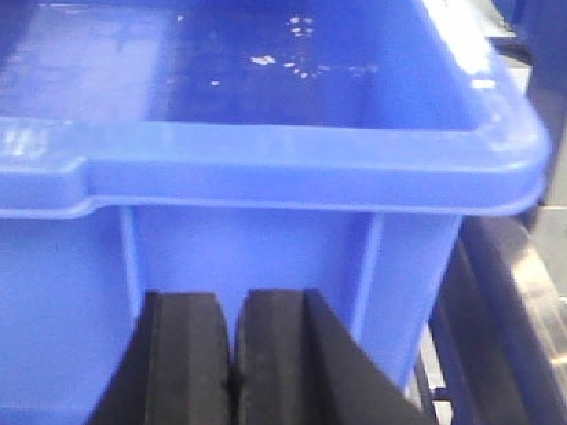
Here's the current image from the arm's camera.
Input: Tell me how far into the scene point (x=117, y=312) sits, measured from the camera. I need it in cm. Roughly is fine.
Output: Roughly 21 cm
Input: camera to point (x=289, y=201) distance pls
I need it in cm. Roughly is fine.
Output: Roughly 18 cm
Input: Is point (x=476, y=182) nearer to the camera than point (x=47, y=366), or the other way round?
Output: Point (x=476, y=182)
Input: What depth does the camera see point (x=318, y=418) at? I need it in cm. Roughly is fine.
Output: Roughly 9 cm
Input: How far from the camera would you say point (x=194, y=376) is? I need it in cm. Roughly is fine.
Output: Roughly 9 cm
